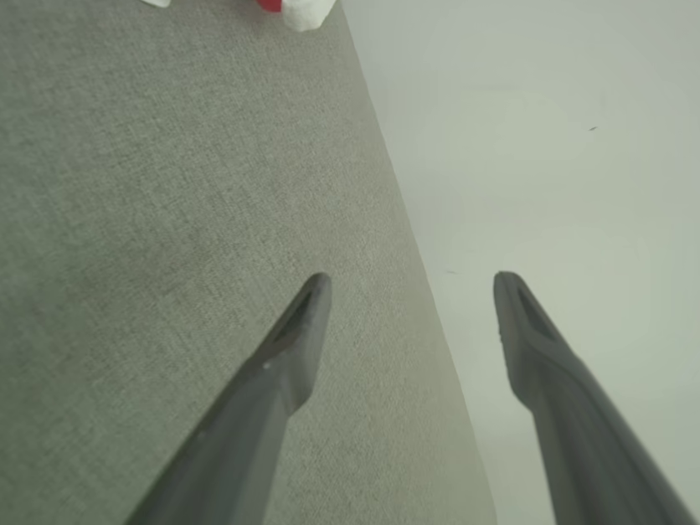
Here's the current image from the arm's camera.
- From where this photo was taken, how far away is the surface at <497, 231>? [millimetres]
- 618 millimetres
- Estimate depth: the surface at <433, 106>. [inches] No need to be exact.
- 22 inches
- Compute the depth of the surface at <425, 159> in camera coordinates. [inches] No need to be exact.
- 24 inches
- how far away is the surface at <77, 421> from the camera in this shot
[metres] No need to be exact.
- 0.13 metres
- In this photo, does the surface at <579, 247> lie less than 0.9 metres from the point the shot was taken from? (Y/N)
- Y
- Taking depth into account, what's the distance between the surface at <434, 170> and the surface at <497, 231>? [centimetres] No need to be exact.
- 14 centimetres
